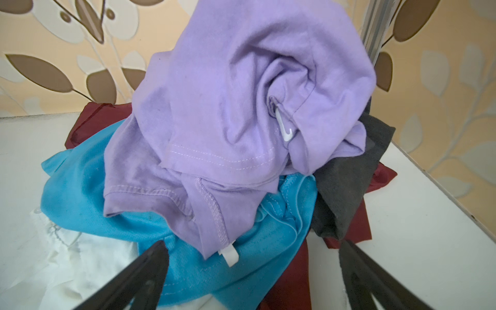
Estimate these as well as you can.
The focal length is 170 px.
Q: I want to know the distance between the gripper fingertips and the lilac garment seen at 241,88. (in meters)
A: 0.099 metres
